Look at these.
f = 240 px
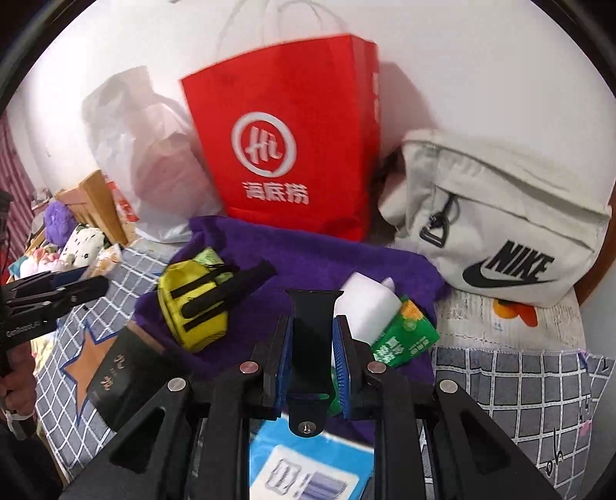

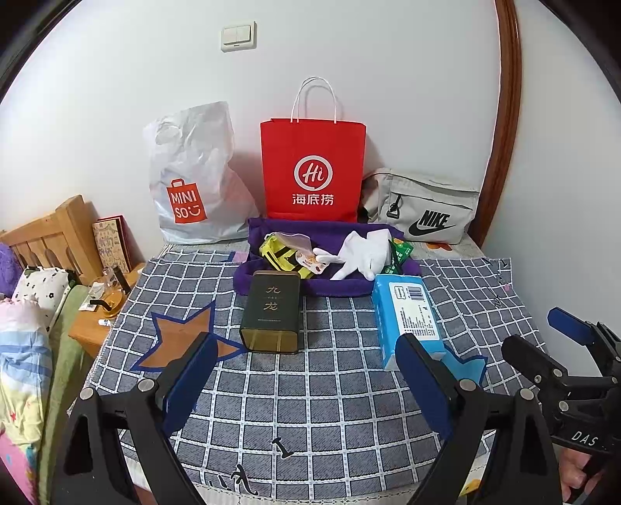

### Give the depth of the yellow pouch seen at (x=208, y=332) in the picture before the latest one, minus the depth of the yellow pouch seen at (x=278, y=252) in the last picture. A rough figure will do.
-219 mm

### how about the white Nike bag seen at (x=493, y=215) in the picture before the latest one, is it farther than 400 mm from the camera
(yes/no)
no

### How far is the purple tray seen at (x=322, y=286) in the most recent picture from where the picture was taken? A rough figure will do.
~415 mm

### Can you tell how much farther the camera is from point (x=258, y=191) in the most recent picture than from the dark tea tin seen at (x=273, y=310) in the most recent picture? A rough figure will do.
~318 mm

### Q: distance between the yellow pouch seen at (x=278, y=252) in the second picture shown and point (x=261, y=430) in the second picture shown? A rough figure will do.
~316 mm

